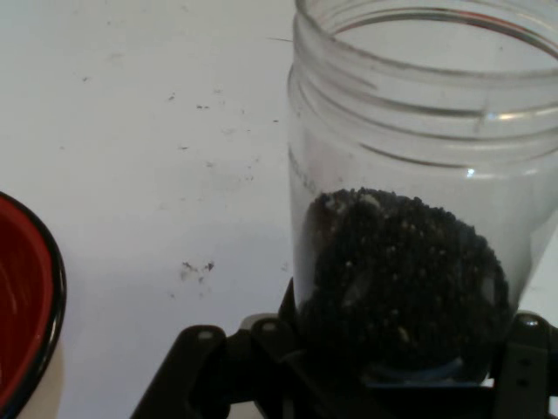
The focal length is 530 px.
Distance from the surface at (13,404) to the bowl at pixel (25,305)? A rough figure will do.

Looks like 6 cm.

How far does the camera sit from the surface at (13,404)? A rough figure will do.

About 16 cm.

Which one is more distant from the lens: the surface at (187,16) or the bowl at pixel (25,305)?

The surface at (187,16), by depth.

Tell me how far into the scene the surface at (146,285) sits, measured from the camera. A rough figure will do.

That's 27 cm.

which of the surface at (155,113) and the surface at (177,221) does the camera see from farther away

The surface at (155,113) is further.

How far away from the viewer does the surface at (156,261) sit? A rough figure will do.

I'd say 28 cm.

